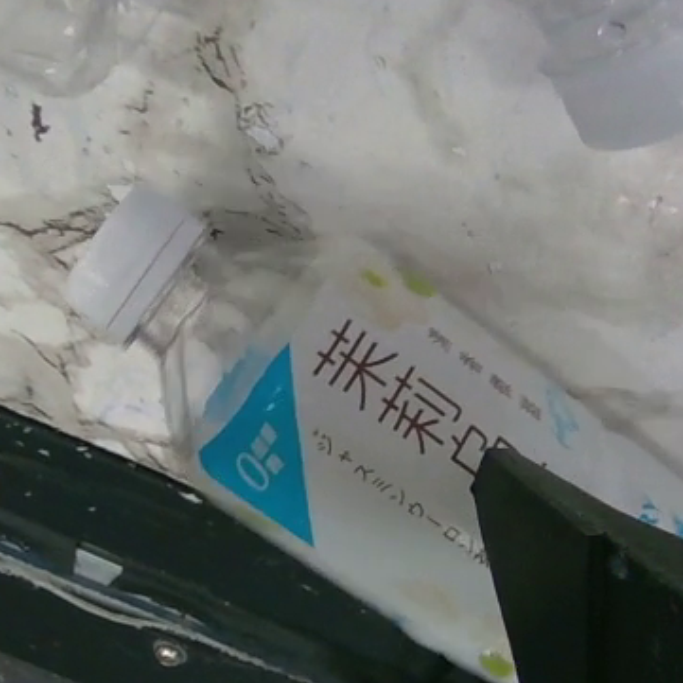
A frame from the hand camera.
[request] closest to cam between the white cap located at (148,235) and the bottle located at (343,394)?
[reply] bottle
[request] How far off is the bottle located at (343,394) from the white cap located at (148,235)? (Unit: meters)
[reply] 0.081
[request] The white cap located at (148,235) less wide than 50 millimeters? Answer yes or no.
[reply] Yes
